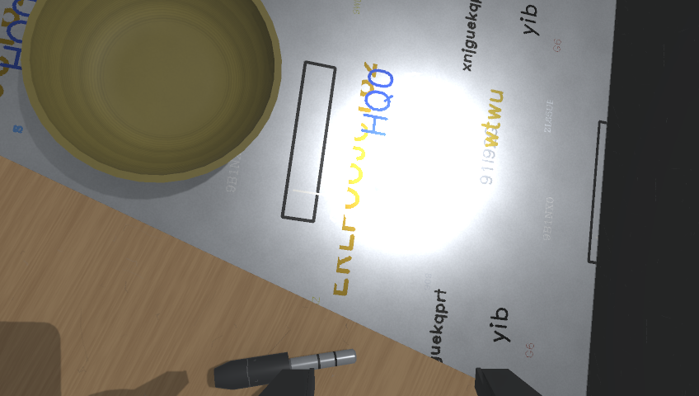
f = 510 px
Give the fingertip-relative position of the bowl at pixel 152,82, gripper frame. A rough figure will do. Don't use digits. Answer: left by ninety-nine millimetres, then up by sixty-four millimetres, then forward by one hundred twenty-two millimetres
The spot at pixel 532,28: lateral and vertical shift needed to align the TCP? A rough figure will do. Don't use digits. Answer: right by eighty-five millimetres, then up by eighty-nine millimetres
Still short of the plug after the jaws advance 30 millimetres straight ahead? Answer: yes
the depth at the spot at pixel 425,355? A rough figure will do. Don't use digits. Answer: two hundred forty-two millimetres
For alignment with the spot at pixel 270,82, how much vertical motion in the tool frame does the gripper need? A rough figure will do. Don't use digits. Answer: up by sixty-five millimetres
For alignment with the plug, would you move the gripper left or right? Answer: left
